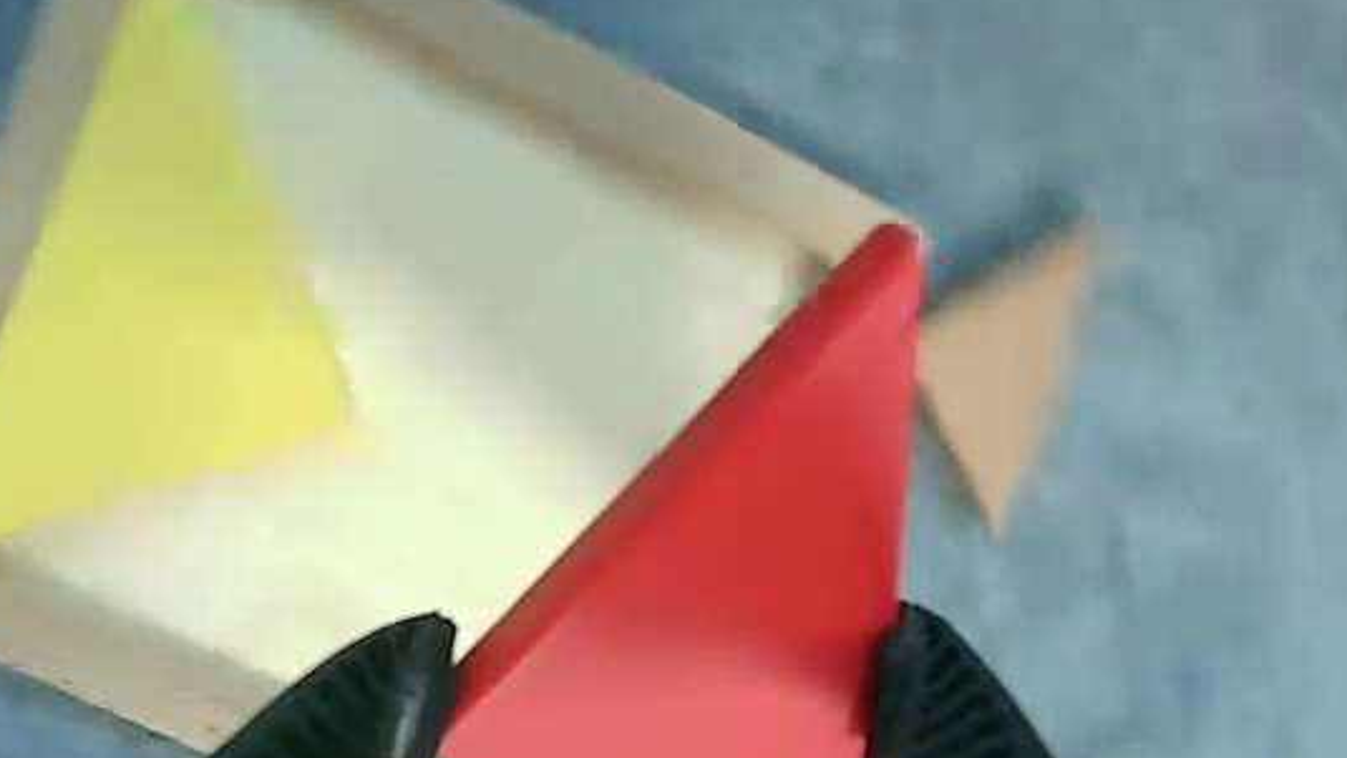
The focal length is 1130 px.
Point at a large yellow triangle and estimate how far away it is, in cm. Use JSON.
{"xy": [164, 351], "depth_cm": 16.0}
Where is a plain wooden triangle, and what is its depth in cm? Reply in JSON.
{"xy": [993, 348], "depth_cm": 16.6}
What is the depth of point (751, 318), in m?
0.170
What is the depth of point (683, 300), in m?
0.169
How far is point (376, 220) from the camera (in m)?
0.166
